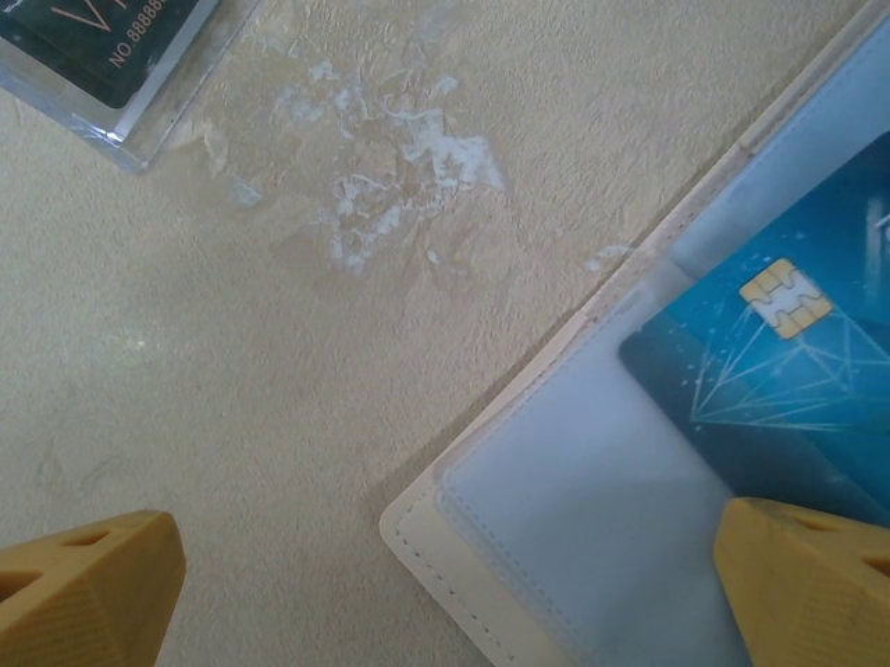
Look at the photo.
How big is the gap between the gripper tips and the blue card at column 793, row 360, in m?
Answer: 0.064 metres
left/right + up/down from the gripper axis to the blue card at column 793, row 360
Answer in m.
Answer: right 0.057 metres, then up 0.029 metres
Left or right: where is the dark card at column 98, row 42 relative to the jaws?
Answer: left
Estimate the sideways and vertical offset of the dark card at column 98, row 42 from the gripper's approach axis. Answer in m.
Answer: left 0.077 metres, then up 0.077 metres
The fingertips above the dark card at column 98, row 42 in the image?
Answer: no
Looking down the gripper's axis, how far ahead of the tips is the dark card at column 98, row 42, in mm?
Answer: 65 millimetres
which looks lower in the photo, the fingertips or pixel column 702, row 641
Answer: pixel column 702, row 641
